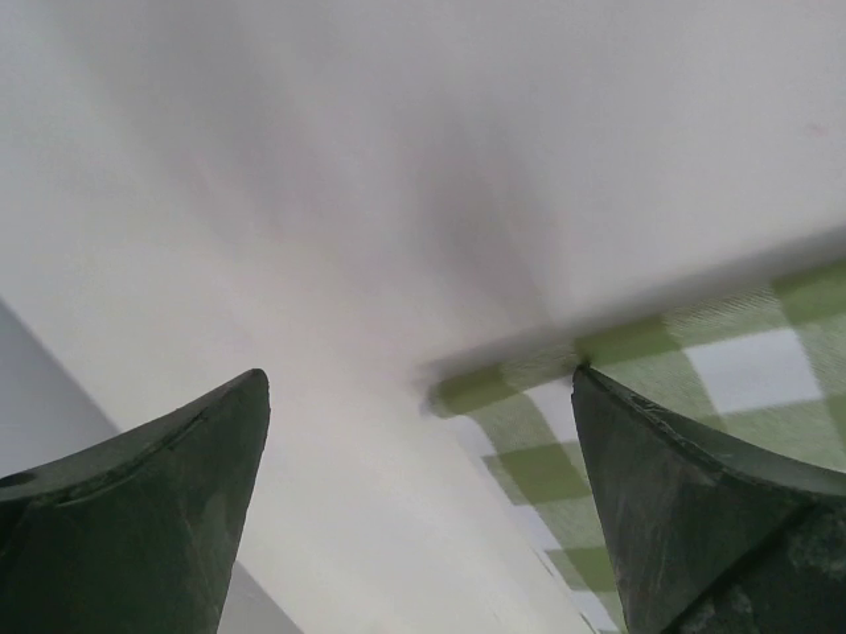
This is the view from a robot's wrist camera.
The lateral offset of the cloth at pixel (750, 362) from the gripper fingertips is 84 mm right.
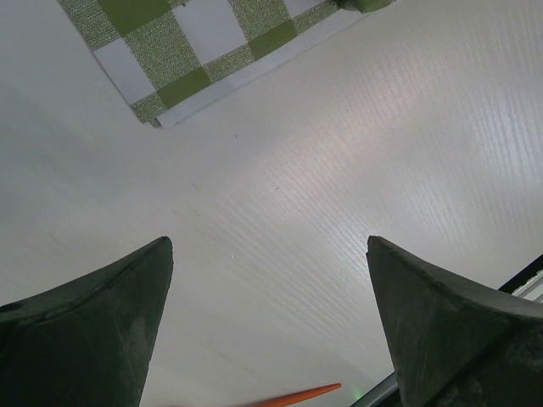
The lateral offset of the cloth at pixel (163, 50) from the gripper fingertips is 47 mm left.
